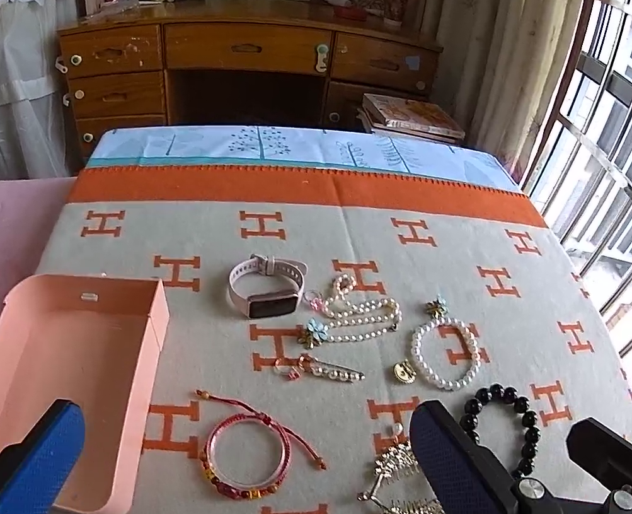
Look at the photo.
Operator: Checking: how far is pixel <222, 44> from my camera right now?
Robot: 99.5 cm.
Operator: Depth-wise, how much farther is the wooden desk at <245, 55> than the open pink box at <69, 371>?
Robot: 78.0 cm.
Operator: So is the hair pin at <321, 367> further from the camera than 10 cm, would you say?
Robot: Yes.
